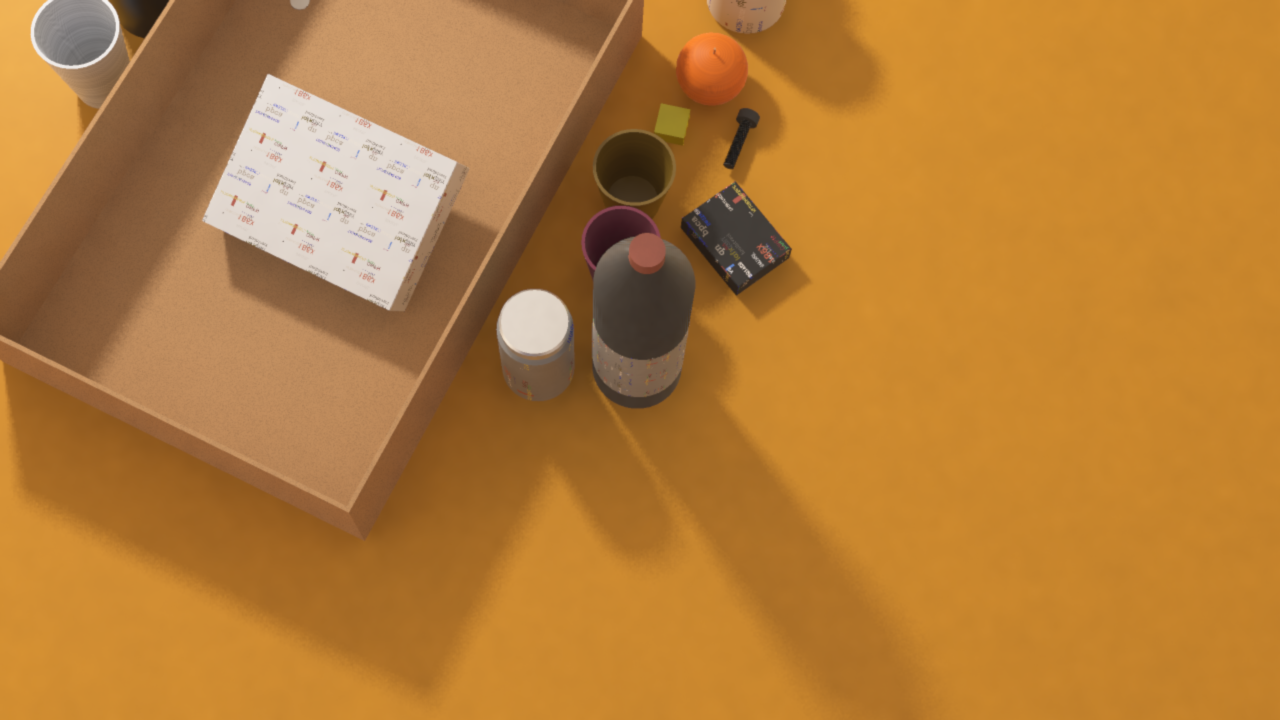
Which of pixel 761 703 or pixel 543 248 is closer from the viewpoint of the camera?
pixel 761 703

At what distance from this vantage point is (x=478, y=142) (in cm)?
182.0

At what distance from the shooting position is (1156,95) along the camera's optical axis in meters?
1.862

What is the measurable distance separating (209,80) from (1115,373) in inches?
37.93

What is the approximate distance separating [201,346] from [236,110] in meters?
0.255

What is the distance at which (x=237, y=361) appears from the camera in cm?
174.1

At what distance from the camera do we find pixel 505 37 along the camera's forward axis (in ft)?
6.095

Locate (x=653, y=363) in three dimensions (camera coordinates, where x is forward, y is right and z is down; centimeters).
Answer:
(160.8, 1.2, 0.3)

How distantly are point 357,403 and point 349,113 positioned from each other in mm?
279

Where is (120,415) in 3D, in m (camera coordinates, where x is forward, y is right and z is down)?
(1.695, -0.493, 0.053)

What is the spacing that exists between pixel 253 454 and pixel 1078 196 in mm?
866

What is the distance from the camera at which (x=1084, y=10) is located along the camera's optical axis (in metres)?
1.891

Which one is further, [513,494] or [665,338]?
[513,494]

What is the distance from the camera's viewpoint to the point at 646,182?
181.1 cm

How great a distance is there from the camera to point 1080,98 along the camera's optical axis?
1.859m

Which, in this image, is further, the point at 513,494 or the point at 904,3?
the point at 904,3

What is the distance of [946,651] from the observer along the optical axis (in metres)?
1.677

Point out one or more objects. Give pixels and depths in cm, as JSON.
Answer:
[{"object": "cup", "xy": [80, 44], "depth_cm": 180.5}]
